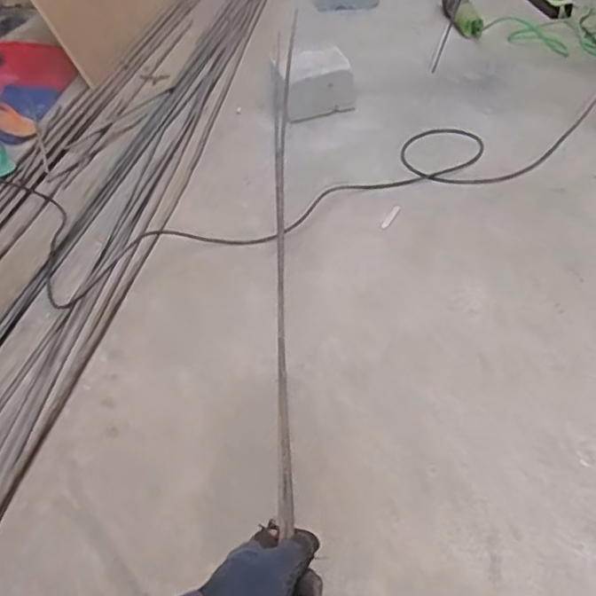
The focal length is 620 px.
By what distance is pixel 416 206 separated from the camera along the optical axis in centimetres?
113.2

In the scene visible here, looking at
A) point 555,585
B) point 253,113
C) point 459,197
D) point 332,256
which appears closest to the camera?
point 555,585

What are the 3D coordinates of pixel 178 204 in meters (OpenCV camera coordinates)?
(-0.242, -0.190, 1.258)

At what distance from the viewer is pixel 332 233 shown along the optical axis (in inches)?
42.13

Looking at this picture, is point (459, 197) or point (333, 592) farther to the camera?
point (459, 197)

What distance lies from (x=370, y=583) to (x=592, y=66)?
1.42 metres

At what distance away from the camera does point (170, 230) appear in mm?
1194

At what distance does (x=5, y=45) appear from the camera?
203.6 cm

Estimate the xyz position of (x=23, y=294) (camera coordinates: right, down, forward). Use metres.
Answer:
(-0.471, -0.007, 1.063)

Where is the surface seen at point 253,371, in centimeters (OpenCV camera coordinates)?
(-6.3, 10.3, 86.8)

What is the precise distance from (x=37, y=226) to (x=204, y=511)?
78.1 centimetres

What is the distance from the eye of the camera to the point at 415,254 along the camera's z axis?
1.02 metres

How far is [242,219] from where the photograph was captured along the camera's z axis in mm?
1204

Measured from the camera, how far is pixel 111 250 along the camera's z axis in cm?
113.7

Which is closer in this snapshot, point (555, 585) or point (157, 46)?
point (555, 585)

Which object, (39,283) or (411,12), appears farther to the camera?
(411,12)

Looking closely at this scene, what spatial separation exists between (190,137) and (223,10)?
3.524 ft

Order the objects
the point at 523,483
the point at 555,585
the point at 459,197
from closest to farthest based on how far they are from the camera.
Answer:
the point at 555,585, the point at 523,483, the point at 459,197

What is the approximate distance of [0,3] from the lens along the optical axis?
2471 millimetres

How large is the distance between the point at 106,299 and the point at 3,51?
138.1cm

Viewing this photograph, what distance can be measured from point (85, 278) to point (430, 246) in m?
0.60

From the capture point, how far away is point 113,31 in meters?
1.91

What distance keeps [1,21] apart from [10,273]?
5.651 feet
